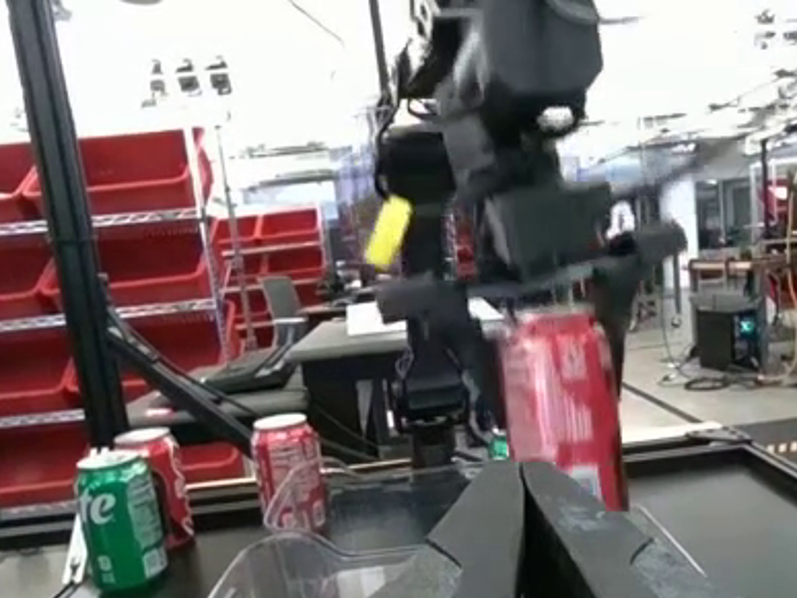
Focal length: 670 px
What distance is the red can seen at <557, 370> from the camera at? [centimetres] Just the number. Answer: 36.5
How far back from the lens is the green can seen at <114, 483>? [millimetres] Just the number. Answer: 611
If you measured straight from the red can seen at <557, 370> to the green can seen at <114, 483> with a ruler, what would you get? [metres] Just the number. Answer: 0.455
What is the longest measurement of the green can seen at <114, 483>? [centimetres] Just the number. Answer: 13.3
